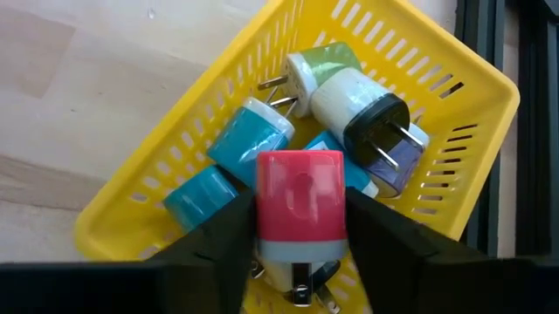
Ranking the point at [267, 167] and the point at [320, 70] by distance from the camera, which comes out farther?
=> the point at [320, 70]
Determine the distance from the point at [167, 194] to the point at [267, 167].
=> 2.0 inches
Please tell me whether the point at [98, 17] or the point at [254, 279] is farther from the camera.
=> the point at [98, 17]
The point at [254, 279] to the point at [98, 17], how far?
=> 6.3 inches
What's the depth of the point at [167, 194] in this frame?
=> 4.6 inches
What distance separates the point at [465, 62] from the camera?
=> 5.1 inches
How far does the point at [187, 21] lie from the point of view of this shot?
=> 6.5 inches
